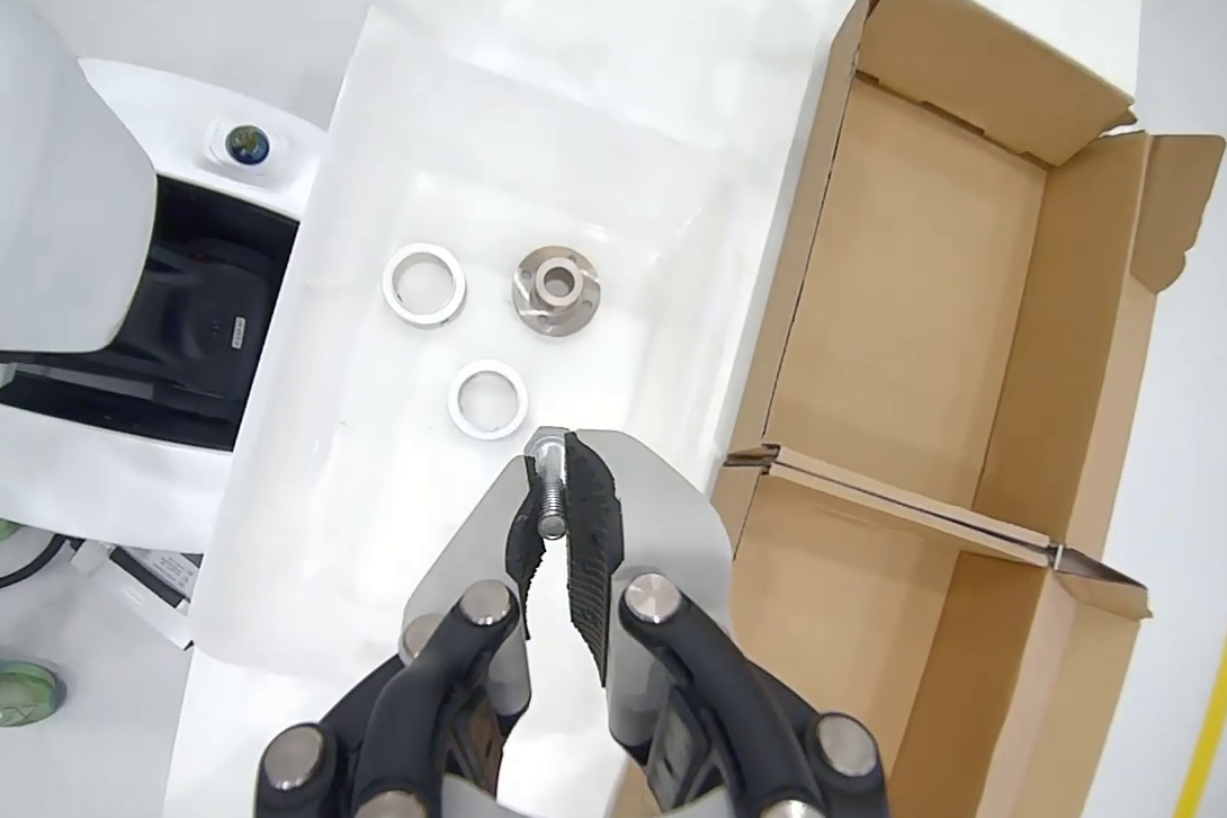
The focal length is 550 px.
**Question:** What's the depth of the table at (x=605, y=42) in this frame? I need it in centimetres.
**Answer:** The depth is 35.3 centimetres.

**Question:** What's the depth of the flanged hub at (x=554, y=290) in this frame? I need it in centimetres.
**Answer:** The depth is 34.0 centimetres.

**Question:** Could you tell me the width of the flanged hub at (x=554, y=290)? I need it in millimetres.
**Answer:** About 55 millimetres across.

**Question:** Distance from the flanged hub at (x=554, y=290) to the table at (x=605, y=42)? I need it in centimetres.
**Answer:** Roughly 17.5 centimetres in a straight line.

